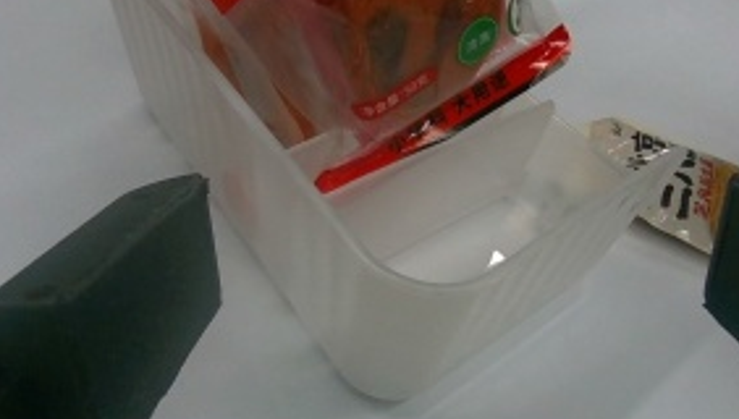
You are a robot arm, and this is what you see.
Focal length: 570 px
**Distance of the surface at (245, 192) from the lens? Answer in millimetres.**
Approximately 206 millimetres.

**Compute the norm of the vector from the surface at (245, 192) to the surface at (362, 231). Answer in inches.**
That's roughly 1.8 inches.

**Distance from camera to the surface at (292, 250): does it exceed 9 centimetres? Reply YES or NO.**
YES.

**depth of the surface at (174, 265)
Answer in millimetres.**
Close to 83 millimetres.

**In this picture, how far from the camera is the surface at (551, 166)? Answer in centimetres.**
Around 25.8 centimetres.

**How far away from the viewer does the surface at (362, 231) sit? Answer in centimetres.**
I'd say 22.1 centimetres.

